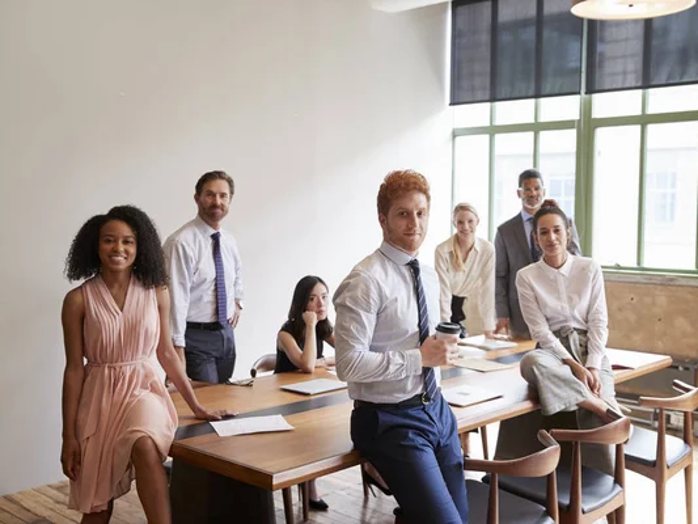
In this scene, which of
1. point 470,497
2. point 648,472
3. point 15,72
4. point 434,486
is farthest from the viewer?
point 15,72

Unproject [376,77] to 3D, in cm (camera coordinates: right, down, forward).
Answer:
(26, -175, 752)

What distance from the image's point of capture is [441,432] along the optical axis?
2.86 metres

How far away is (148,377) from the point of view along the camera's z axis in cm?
315

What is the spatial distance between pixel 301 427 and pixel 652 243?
4.86 metres

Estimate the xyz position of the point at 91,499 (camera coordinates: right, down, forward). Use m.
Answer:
(-0.96, 0.88, 2.95)

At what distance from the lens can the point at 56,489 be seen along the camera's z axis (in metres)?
5.16

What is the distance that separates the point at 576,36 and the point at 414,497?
5.69 metres

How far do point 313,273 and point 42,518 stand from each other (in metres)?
3.16

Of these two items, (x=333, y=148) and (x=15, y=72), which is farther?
(x=333, y=148)

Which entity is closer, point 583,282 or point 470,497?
point 470,497

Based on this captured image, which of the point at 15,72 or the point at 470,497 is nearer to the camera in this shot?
the point at 470,497

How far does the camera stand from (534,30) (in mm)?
7512

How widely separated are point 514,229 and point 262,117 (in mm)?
2238

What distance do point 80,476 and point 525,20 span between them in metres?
6.19

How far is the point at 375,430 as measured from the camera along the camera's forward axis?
2.72 meters

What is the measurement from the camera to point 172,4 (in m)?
5.74

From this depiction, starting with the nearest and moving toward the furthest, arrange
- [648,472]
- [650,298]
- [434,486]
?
[434,486] < [648,472] < [650,298]

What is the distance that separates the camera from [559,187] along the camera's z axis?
7.50 metres

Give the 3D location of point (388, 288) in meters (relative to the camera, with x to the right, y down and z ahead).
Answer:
(0.14, 0.09, 2.77)

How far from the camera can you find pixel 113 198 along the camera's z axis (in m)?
5.47

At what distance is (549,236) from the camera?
397cm

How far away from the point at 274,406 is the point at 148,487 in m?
0.73
